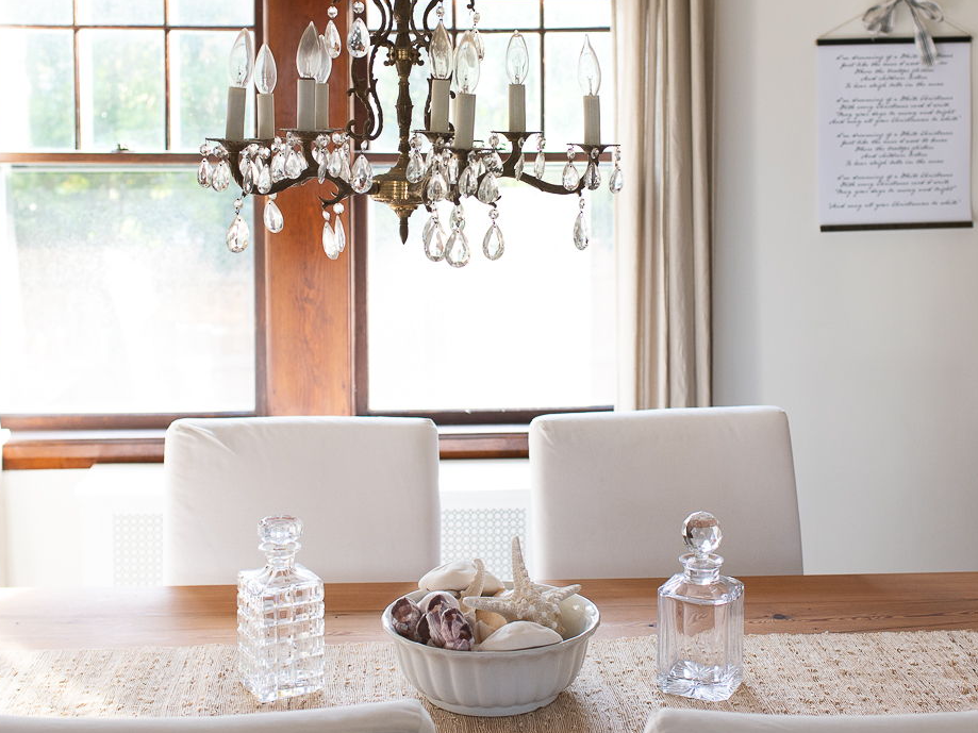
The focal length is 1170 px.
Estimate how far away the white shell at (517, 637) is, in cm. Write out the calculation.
Edges: (473, 648), (561, 636)
True size ≈ 11.1 cm
Size in the image = √((561 − 473)² + (648 − 636)²) = 89 px
Distance from the camera = focal length × true size ÷ size in the image = 1170 × 11.1 ÷ 89 = 145.9 cm
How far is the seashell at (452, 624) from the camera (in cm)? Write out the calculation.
Edges: (443, 590), (443, 647)
True size ≈ 7.2 cm
Size in the image = 647 − 590 = 57 px
Distance from the camera = focal length × true size ÷ size in the image = 1170 × 7.2 ÷ 57 = 147.8 cm
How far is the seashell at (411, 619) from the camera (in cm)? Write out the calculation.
Edges: (406, 595), (420, 642)
True size ≈ 6.5 cm
Size in the image = √((420 − 406)² + (642 − 595)²) = 49 px
Distance from the camera = focal length × true size ÷ size in the image = 1170 × 6.5 ÷ 49 = 155.2 cm
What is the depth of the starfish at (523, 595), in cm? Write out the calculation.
Edges: (511, 539), (578, 591)
True size ≈ 11.2 cm
Size in the image = √((578 − 511)² + (591 − 539)²) = 85 px
Distance from the camera = focal length × true size ÷ size in the image = 1170 × 11.2 ÷ 85 = 154.2 cm
